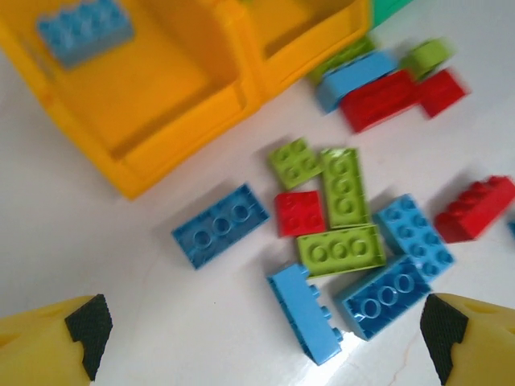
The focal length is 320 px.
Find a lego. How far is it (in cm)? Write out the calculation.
Location: (342, 189)
Opposite edges: (336, 148), (349, 225)
Apparent size = sqrt((349 - 336)^2 + (225 - 148)^2) = 78 px
Physical size ≈ 6.3 cm
Distance from the camera = focal length * physical size / apparent size = 320 * 6.3 / 78 = 25.8 cm
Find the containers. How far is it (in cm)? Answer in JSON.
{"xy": [185, 149], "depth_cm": 21.6}
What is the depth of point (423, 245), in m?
0.24
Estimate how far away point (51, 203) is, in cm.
22.7
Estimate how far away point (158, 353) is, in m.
0.21
